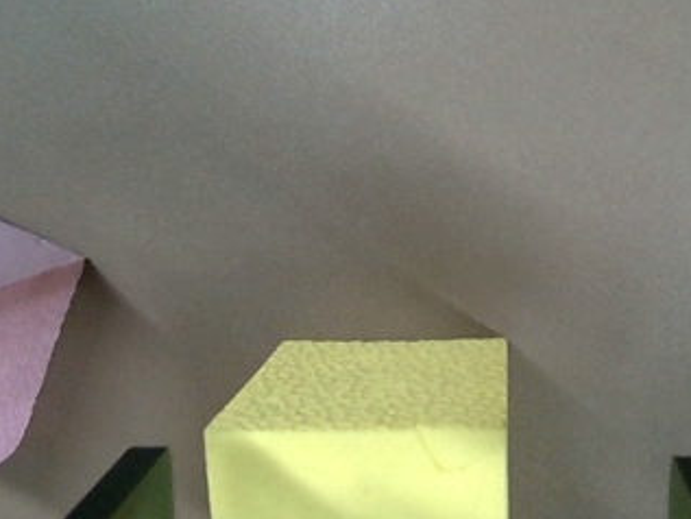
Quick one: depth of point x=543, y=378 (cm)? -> 22.3 centimeters.
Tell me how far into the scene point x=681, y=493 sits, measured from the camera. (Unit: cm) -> 13.9 centimeters.
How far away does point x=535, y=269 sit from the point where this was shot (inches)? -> 8.6 inches.
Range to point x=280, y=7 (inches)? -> 8.5 inches.
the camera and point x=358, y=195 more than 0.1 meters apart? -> Yes.
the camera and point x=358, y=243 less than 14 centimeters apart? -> No.
